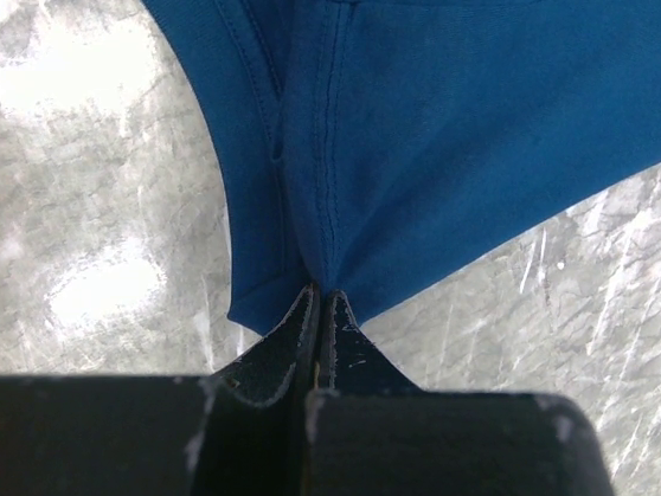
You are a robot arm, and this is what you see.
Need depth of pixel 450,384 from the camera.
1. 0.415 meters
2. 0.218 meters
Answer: 2.
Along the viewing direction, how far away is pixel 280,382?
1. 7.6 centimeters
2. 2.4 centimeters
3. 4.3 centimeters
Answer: 1.
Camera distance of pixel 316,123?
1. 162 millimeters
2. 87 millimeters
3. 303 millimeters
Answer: 1.
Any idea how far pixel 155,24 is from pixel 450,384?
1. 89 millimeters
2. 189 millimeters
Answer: 2.
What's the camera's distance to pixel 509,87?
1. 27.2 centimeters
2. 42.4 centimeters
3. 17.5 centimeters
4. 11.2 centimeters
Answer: 3.
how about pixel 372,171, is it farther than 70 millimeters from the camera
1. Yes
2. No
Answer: 1.
